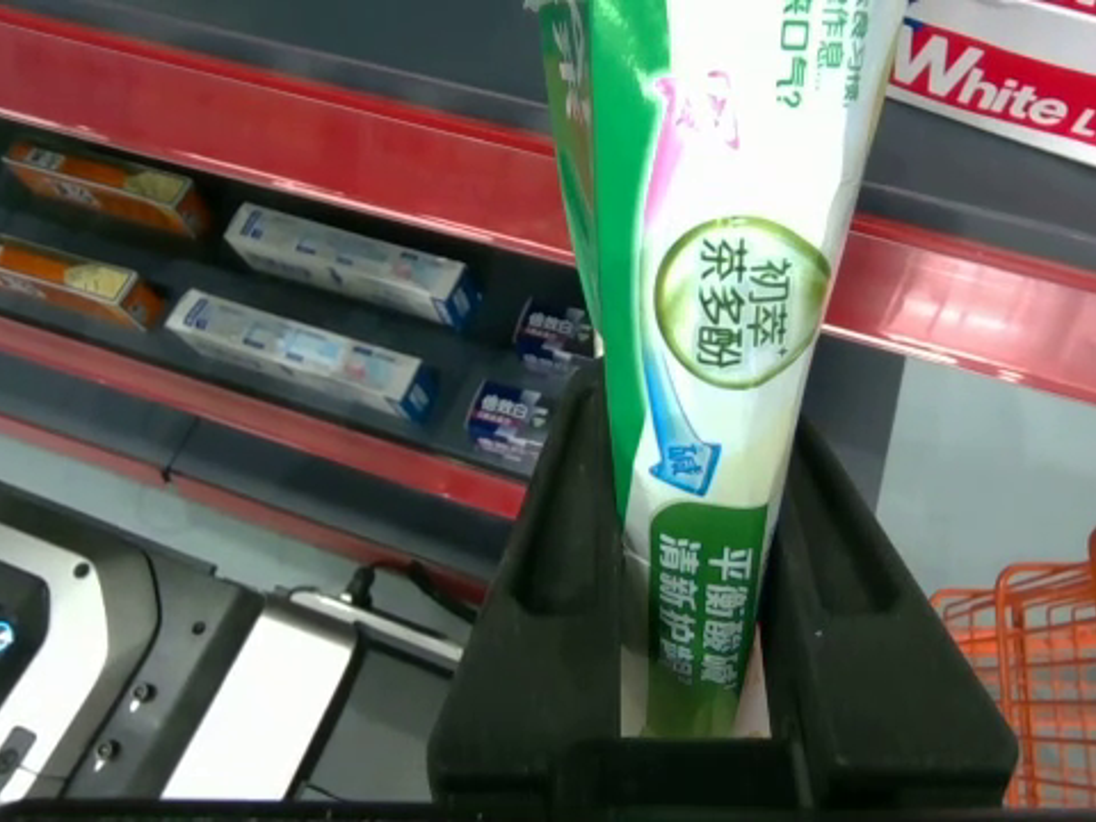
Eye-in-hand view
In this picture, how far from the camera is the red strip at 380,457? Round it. 67 cm
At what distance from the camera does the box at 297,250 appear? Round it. 66 cm
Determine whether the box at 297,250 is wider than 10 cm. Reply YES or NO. NO
